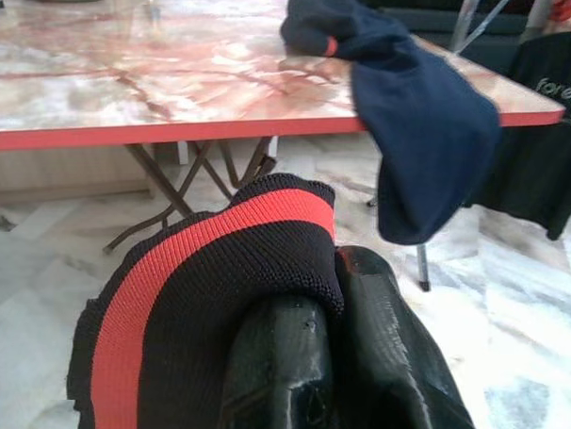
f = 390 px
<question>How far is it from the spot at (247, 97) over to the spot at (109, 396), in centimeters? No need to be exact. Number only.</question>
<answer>38</answer>
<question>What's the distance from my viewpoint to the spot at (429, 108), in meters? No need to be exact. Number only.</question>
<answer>0.42</answer>
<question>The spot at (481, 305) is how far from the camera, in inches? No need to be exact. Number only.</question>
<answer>47</answer>
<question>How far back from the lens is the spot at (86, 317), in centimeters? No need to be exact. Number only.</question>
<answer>9</answer>
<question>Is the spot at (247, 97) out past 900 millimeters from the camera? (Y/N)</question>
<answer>N</answer>
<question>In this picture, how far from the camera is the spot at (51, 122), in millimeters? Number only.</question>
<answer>345</answer>
